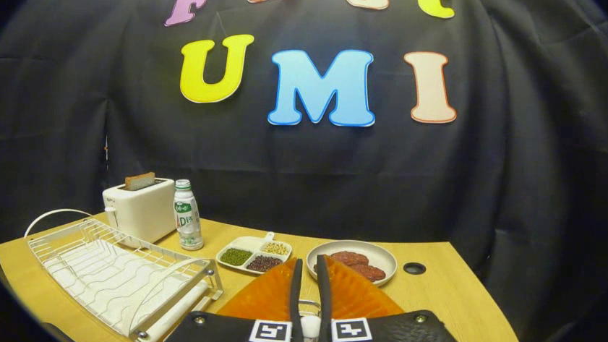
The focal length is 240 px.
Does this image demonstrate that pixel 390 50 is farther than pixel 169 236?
Yes

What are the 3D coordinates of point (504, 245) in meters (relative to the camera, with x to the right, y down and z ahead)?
(0.659, 0.293, 0.536)

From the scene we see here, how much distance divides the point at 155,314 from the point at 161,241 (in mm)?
389

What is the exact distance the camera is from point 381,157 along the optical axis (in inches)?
28.03

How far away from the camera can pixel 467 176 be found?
65.9 centimetres

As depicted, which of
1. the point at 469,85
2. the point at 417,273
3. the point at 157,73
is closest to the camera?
the point at 417,273

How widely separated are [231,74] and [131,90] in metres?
0.510

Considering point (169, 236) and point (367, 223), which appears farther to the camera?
point (367, 223)

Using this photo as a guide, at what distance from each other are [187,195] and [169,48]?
75.8 cm

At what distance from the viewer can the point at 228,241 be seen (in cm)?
58.6

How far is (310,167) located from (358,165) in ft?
0.493

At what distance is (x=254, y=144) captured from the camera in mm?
761

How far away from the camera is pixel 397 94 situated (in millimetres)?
681

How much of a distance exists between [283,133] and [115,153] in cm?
78.8

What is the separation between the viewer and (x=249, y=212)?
792 millimetres

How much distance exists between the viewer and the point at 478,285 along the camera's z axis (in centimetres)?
33.4

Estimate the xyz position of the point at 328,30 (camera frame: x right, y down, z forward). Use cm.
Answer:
(8.0, -56.0, 68.2)

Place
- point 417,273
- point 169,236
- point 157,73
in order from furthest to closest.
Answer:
point 157,73, point 169,236, point 417,273

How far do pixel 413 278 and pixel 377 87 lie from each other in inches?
24.78

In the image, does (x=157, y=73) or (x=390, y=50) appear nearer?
(x=390, y=50)

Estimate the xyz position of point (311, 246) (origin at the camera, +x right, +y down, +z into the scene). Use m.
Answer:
(0.019, 0.227, 0.589)

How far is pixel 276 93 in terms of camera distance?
2.398 ft

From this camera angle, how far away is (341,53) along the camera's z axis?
689 mm
